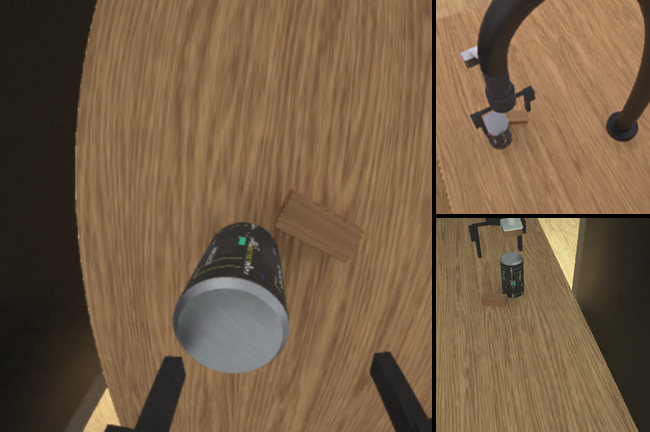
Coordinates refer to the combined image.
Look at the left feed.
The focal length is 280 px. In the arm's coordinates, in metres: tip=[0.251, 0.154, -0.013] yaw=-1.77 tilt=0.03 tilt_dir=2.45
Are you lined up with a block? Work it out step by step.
Block: at (318, 226)
Going straight down, the gripper lands at: (279, 353)
Gap right in the picture ≈ 0.036 m
Gap up in the picture ≈ 0.049 m
Picture right, in the arm's axes = (cos(yaw), sin(yaw)) = (cos(-1.77), sin(-1.77)) = (-0.198, -0.980)
Picture up, in the arm's axes = (-sin(yaw), cos(yaw)) = (0.980, -0.198)
Move = gap right × picture right + gap up × picture up = 0.036 × (-0.198, -0.980) + 0.049 × (0.980, -0.198) = (0.041, -0.045) m
Target = tip + move = (0.251, 0.154) + (0.041, -0.045) = (0.292, 0.109) m
Length of the move = √(0.041² + (-0.045)²) = 0.061 m
Lined up (within 0.02 m)? 0.061 ≥ 0.02, so no
